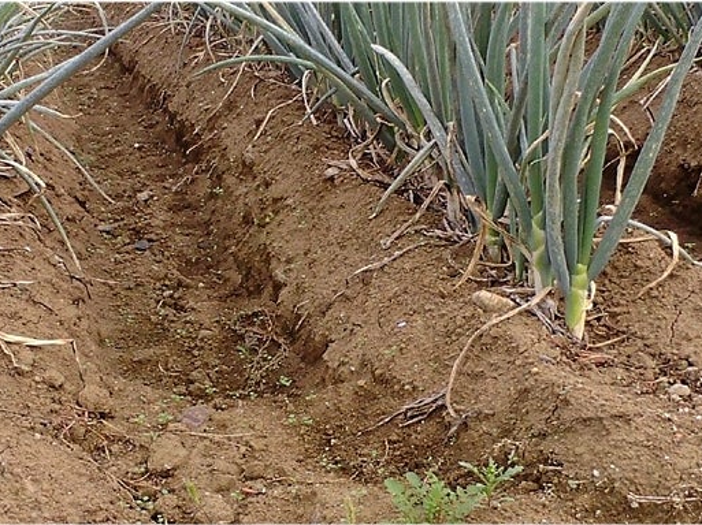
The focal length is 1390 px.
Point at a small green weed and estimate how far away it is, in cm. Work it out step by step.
Location: (446, 498)
Opposite edges: (394, 505), (523, 468)
Apparent size = √((523 - 394)² + (505 - 468)²) = 134 px
Real size ≈ 13.5 cm
Distance from the camera = focal length · real size / apparent size = 1390 · 13.5 / 134 = 140.0 cm
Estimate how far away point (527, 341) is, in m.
1.609
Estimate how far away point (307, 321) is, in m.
1.956
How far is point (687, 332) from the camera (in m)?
1.608
